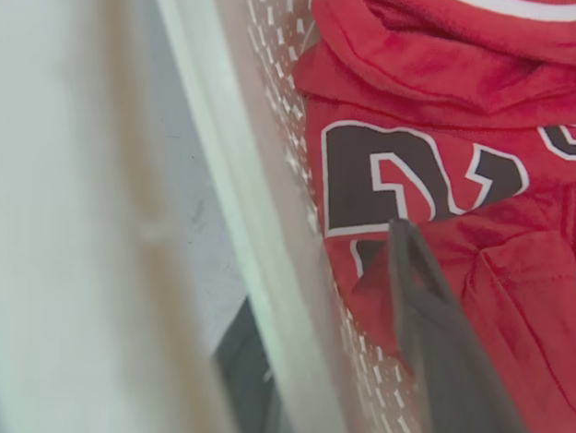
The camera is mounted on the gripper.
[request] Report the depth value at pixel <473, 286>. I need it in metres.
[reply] About 0.189m from the camera.
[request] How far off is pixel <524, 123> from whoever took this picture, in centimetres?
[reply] 18.9cm.
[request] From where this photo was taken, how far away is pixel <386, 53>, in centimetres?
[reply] It's 18.1cm away.
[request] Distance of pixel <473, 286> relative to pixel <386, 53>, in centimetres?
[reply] 10.7cm or so.
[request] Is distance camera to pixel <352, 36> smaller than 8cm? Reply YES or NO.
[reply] NO
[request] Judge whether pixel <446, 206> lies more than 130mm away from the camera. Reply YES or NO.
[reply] YES
